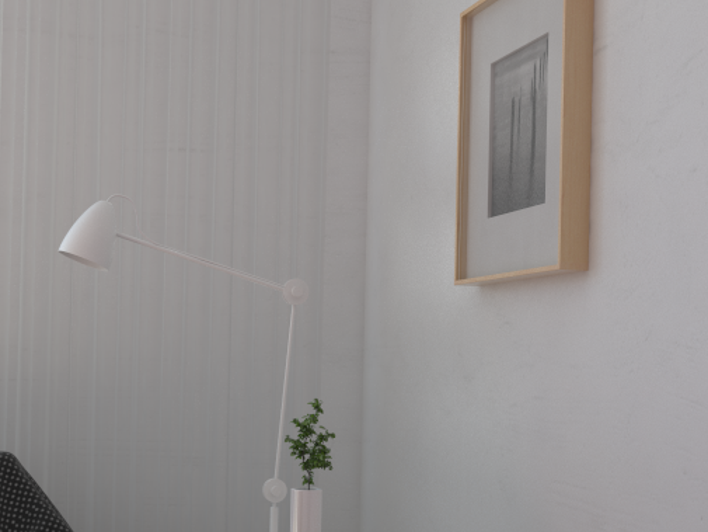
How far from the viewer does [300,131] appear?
118 inches

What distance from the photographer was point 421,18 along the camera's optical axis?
9.19ft

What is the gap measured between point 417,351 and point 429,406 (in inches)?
5.6

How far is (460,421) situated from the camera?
2.47m

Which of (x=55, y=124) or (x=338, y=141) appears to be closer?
(x=55, y=124)

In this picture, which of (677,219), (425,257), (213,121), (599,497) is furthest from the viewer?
(213,121)

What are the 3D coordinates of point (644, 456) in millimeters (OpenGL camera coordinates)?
(421, -278, -1832)

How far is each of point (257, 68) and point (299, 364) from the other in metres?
0.70

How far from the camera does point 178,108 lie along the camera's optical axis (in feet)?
9.45

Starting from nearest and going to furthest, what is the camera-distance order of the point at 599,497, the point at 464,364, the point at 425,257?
the point at 599,497, the point at 464,364, the point at 425,257

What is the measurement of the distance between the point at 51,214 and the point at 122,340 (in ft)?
1.08

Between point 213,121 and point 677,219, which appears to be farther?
point 213,121

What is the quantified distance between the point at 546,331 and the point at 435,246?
0.55 metres

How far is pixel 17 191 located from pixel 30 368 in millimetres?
397

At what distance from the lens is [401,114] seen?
289 centimetres

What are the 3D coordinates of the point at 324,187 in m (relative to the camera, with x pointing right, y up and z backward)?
(-0.07, 0.19, -3.01)

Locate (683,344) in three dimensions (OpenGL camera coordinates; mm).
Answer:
(453, -110, -1756)

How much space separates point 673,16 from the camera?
1835 millimetres

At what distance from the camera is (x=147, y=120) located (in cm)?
288

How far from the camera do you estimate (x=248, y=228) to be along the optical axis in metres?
2.91

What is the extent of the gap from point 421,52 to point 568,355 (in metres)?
0.97

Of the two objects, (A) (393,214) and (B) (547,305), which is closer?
(B) (547,305)

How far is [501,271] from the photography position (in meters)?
2.23
